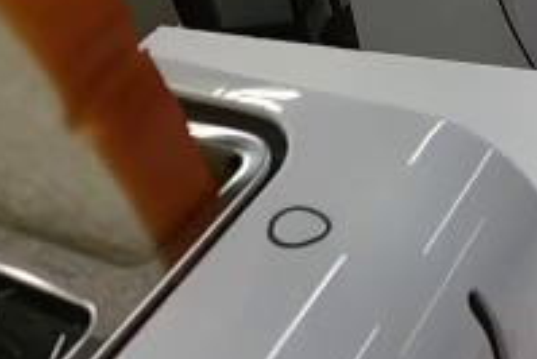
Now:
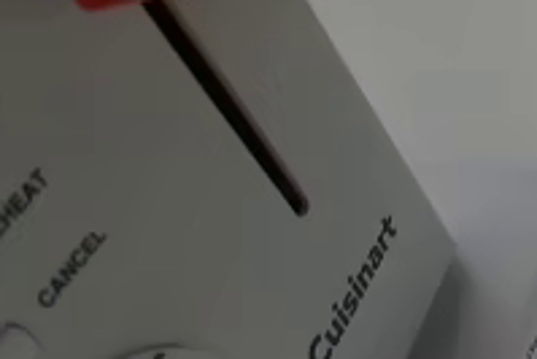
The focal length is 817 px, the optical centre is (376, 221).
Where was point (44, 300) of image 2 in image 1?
out of view
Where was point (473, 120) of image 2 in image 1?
out of view
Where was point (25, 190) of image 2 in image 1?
out of view
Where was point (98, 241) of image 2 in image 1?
out of view
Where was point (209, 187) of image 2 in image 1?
out of view
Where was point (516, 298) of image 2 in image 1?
out of view
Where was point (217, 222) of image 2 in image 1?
out of view
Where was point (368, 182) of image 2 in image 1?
out of view
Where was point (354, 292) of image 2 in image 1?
out of view
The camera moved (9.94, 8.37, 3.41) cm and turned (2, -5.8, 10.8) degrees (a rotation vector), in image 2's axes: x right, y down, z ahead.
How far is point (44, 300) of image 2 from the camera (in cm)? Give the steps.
Same point in image 1: out of view, so can't triangulate
Estimated depth ≈ 13.0 cm
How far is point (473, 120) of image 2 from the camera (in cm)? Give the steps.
Same point in image 1: out of view, so can't triangulate
Estimated depth ≈ 37.2 cm
